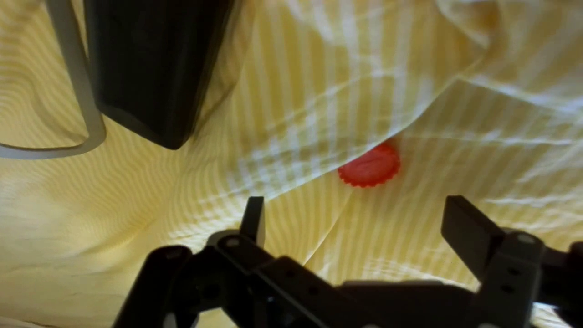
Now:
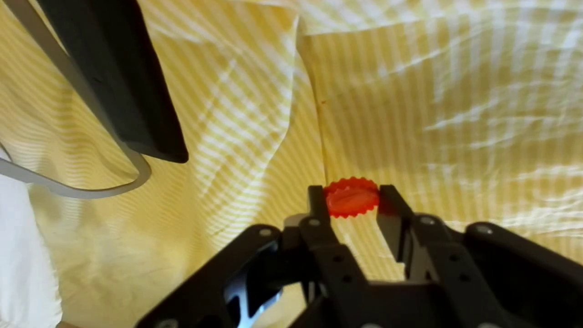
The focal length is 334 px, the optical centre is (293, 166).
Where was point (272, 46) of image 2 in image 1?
[432, 84]
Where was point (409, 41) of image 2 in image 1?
[550, 123]
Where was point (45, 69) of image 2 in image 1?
out of view
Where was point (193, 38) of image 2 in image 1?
[327, 34]
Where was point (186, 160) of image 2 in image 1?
[177, 147]
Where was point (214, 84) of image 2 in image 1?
[313, 96]
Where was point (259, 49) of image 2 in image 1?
[415, 83]
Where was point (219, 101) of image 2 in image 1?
[305, 117]
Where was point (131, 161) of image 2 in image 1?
[85, 121]
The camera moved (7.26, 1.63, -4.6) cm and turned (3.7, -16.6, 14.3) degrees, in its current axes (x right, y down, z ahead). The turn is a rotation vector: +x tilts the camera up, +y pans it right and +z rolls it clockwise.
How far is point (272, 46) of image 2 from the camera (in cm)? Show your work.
Match in image 1: (432, 84)
Lens distortion: small
Corrected for the turn = (432, 84) rotated by (-3.7, 16.6, -14.3) degrees = (532, 44)
Disparity in x = 532 − 272 = 260 px
Pixels from centre = 532 − 293 = 239 px
Depth = (focal length × move right − pixels from centre × move ahead) / disparity = (334 × 7.26 − 239 × (-4.6)) / 260 = (2424.84 − (-1099.4)) / 260 = 3524.24 / 260 = 13.6 cm
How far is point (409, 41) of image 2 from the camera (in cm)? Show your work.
Match in image 1: (550, 123)
Lens distortion: small
Corrected for the turn = (550, 123) rotated by (-3.7, 16.6, -14.3) degrees = (722, 37)
Disparity in x = 722 − 409 = 313 px
Pixels from centre = 722 − 293 = 429 px
Depth = (focal length × move right − pixels from centre × move ahead) / disparity = (334 × 7.26 − 429 × (-4.6)) / 313 = (2424.84 − (-1973.4)) / 313 = 4398.24 / 313 = 14.1 cm
